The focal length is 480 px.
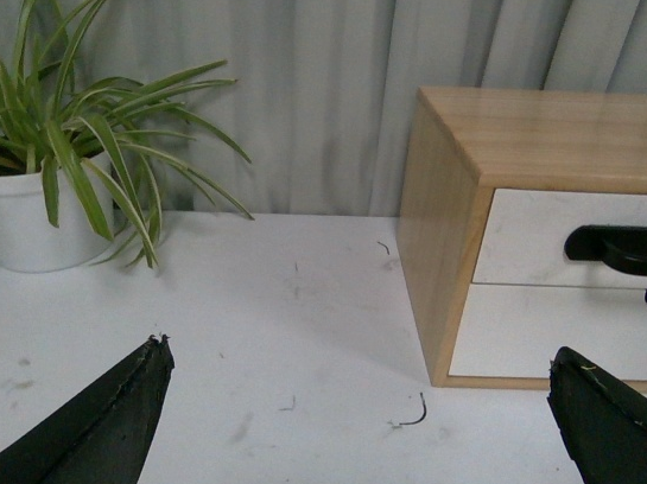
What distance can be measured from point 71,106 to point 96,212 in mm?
175

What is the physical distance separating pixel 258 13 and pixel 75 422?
1.864ft

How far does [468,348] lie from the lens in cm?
40.0

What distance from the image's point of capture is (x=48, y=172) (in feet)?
1.366

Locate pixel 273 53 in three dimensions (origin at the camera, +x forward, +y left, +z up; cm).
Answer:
(58.0, 6.1, 23.1)

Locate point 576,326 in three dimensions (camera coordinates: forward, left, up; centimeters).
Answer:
(38.8, -20.6, -6.9)

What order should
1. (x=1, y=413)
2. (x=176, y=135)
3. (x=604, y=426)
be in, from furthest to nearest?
(x=176, y=135)
(x=1, y=413)
(x=604, y=426)

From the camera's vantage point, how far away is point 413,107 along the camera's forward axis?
596 millimetres

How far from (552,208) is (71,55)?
524mm

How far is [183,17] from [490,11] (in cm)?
35.7

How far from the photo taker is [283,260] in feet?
1.955

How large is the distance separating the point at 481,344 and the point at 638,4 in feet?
1.413

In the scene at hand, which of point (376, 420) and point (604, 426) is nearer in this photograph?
point (604, 426)

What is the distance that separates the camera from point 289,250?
2.022ft

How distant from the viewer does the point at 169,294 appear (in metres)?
0.524

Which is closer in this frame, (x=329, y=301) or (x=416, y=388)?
(x=416, y=388)

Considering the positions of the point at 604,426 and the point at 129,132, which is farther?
the point at 129,132

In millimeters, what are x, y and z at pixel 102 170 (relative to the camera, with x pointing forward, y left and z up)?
(484, 229, 74)

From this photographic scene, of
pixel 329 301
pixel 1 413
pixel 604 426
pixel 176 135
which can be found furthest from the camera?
pixel 176 135

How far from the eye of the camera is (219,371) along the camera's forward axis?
43.0 centimetres

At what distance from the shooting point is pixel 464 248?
35.0 cm

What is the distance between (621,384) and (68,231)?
21.75 inches

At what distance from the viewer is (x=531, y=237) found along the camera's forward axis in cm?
34.3
